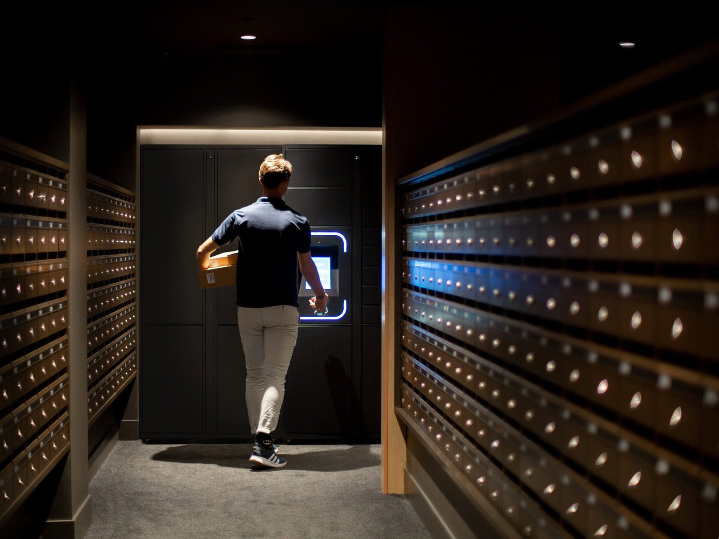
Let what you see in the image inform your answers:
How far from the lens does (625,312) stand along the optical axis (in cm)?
145

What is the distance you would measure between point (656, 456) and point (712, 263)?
38 centimetres

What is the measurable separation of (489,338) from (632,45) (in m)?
4.03

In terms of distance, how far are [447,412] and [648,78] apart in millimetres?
1805

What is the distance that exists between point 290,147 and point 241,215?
3.07ft

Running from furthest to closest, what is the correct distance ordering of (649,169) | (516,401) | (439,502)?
(439,502)
(516,401)
(649,169)

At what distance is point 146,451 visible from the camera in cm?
499

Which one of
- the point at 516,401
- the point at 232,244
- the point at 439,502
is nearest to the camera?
the point at 516,401

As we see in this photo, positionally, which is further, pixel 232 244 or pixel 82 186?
pixel 232 244

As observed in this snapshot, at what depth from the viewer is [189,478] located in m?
4.35

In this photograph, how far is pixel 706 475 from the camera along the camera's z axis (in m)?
1.20

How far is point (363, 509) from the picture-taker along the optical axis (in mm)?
3805

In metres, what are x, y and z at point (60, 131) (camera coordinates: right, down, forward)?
(-1.25, -0.58, 3.18)

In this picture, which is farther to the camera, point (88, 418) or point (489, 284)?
point (88, 418)

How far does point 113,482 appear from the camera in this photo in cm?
425

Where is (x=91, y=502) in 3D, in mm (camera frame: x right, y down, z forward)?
(-1319, 1147, 3730)

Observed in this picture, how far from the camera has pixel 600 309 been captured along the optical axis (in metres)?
1.56

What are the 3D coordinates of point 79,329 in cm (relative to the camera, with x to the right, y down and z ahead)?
(-125, 27, 340)

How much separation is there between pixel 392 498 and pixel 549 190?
261 centimetres

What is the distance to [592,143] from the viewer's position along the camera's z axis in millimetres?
1580

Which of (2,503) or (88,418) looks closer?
(2,503)

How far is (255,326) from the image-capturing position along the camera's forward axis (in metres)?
4.43

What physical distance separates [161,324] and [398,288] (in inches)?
78.7
